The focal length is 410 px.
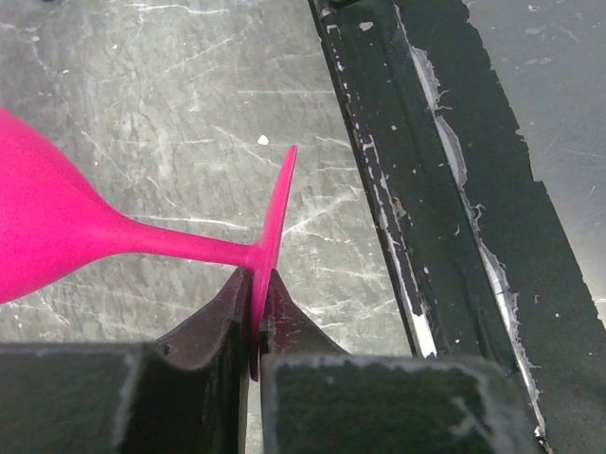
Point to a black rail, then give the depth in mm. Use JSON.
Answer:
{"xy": [436, 190], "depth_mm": 319}

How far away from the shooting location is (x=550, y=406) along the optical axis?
0.27 meters

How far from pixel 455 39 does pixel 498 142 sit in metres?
0.09

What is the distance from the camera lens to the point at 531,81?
316 millimetres

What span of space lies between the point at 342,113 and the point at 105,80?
26.1cm

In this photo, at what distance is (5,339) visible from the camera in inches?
15.29

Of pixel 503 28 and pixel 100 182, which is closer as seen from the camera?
pixel 503 28

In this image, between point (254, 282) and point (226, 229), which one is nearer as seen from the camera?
point (254, 282)

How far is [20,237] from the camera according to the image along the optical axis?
10.9 centimetres

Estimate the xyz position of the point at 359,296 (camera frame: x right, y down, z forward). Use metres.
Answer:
(0.043, 0.054, 0.317)

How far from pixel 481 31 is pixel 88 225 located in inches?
13.18

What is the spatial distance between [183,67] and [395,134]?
22.2 cm

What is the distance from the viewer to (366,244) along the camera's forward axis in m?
0.32

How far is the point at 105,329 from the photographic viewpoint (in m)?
0.36

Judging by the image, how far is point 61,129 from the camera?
0.42 meters

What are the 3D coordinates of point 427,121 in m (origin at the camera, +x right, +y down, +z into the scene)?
(0.098, -0.084, 0.332)

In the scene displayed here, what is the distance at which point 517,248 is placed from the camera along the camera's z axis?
29.6 cm

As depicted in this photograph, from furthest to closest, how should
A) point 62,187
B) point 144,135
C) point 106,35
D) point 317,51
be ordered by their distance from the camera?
point 106,35
point 144,135
point 317,51
point 62,187
